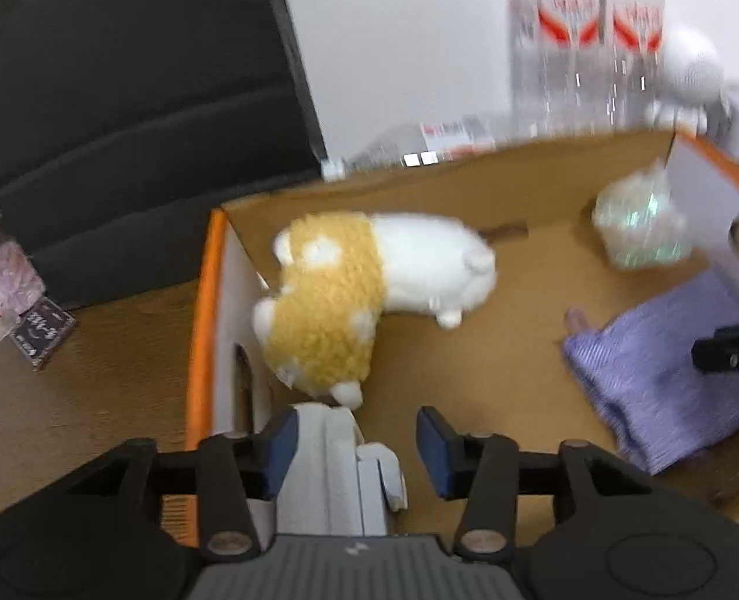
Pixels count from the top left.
estimated depth of the open cardboard box @ column 477, row 173 (centimetres) = 24.9
estimated depth of the purple knitted cloth @ column 663, row 372 (centimetres) = 18.8
estimated depth of the crinkly iridescent wrapper @ column 640, row 225 (centimetres) = 22.2
estimated depth of the black chair @ column 116, row 63 (centimetres) = 19.4
estimated depth of the spot at column 14, row 223 (centimetres) = 24.9
estimated depth of the spot at column 653, row 267 (centimetres) = 24.5
the spot at column 300, row 363 z-depth (centimetres) = 19.4
